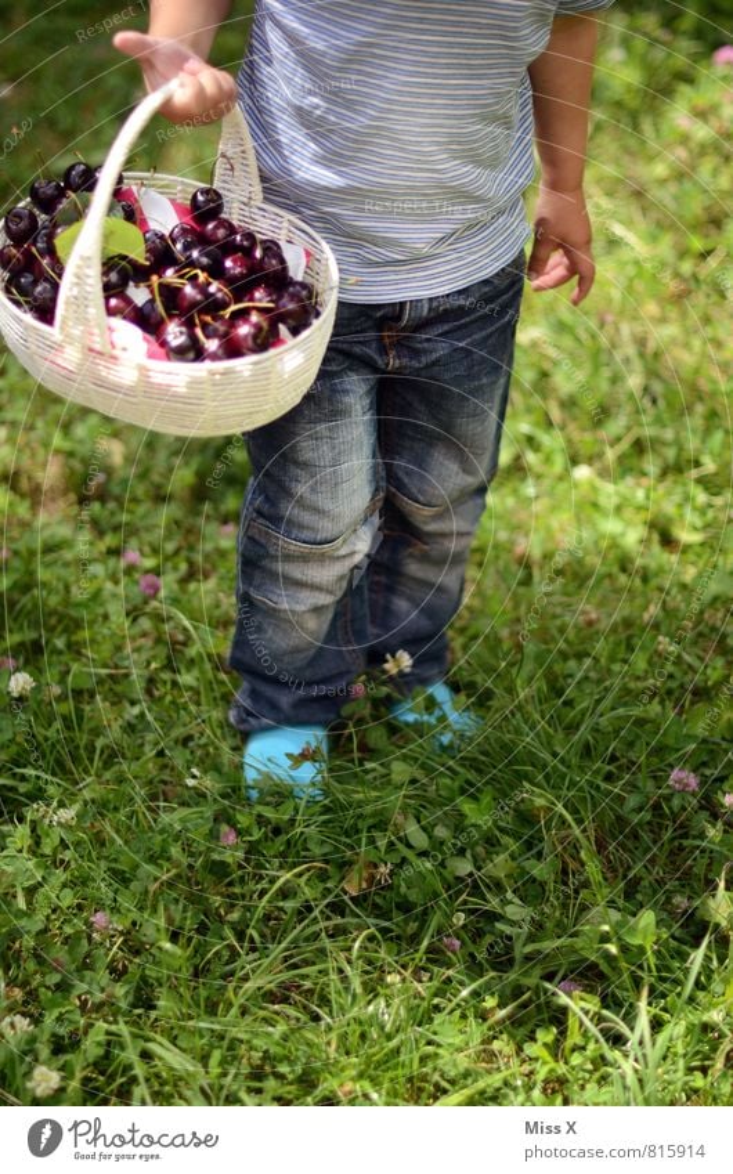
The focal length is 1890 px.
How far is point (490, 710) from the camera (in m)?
2.009
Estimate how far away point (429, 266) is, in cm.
171.1
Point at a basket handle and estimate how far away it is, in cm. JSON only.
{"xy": [90, 238], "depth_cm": 145.5}
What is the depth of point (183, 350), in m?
1.520
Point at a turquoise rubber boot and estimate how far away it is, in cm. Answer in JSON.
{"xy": [286, 759], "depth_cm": 196.1}
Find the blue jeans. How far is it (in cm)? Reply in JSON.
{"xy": [371, 501], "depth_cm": 186.3}
